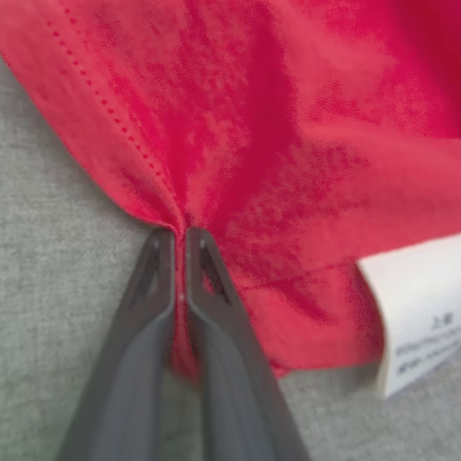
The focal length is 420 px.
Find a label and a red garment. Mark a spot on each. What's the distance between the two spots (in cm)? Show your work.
Label: pixel (433, 277), depth ≈ 8.2 cm
Red garment: pixel (341, 90), depth ≈ 10.2 cm
Gap in the image plane ≈ 4.4 cm
Depth gap = 10.2 - 8.2 = 2.0 cm
Straight-line distance = √(gap in the image plane² + depth gap²) = √(4.4² + 2.0²) = 4.8 cm
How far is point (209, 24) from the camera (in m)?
0.095
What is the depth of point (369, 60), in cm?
11.3
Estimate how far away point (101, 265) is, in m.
0.091
